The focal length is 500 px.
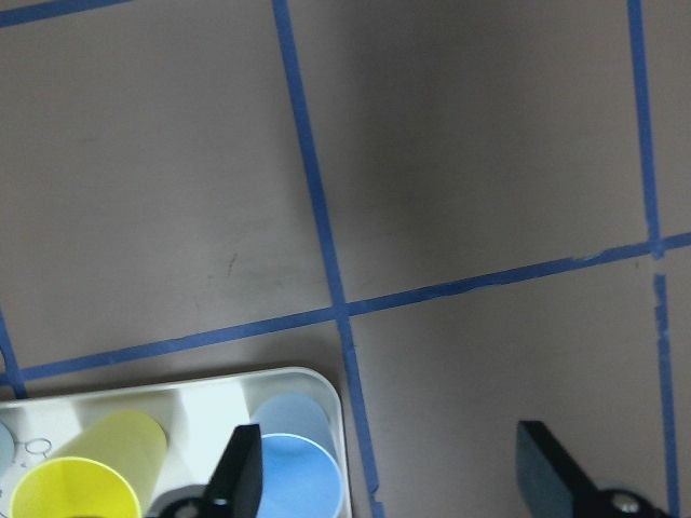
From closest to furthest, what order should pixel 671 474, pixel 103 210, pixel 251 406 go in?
pixel 103 210, pixel 251 406, pixel 671 474

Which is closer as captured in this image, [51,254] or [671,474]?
[51,254]

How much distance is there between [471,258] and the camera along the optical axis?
36.8 centimetres

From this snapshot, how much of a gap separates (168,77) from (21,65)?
9.7cm

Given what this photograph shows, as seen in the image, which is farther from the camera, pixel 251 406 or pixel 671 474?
pixel 671 474

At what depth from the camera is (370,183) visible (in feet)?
1.16

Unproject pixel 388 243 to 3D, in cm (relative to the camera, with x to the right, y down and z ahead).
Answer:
(2.9, -1.3, 36.2)

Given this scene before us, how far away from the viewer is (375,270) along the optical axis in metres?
0.36

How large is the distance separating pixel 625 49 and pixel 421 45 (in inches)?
5.70

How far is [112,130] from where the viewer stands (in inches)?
13.32

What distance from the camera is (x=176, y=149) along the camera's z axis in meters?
0.34

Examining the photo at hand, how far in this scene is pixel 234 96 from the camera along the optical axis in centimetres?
34.0

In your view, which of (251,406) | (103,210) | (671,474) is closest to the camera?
(103,210)

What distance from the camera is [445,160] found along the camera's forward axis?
1.164 ft

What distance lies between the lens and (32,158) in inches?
13.34

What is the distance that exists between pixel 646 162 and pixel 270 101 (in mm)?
273

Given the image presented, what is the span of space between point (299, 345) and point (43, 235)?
19.5cm

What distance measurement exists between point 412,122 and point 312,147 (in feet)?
0.24

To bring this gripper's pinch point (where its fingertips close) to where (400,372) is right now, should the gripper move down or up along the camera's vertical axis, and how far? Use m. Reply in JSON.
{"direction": "down", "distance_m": 0.027}

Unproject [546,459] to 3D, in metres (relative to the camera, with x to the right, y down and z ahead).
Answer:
(0.050, 0.050, 0.126)

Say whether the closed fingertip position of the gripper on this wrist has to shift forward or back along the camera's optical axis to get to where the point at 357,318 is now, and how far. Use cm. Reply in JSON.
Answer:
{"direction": "forward", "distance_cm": 21.0}

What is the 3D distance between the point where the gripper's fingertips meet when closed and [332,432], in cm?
22.9

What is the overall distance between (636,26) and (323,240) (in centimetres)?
26.5

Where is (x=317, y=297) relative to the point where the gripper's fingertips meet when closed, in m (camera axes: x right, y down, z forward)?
(-0.035, -0.031, 0.206)

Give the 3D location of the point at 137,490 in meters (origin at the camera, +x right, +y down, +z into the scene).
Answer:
(-0.125, 0.137, 0.297)

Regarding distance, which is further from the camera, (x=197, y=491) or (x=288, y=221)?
(x=197, y=491)

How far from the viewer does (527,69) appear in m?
0.35
